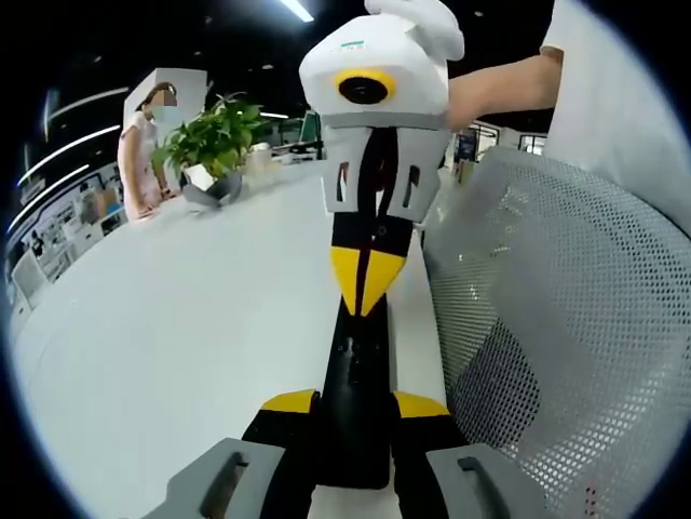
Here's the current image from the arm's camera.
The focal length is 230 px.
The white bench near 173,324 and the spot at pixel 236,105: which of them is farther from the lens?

spot at pixel 236,105

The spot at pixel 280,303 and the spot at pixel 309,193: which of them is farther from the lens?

spot at pixel 309,193

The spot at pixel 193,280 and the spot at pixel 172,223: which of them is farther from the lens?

spot at pixel 172,223

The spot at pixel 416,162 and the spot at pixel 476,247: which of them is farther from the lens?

spot at pixel 476,247

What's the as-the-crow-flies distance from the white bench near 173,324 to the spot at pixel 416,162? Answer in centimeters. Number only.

24.5

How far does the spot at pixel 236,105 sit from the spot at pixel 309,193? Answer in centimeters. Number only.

39.1

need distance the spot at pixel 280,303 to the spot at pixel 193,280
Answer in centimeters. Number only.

13.3

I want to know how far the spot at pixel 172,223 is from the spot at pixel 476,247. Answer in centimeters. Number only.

63.9

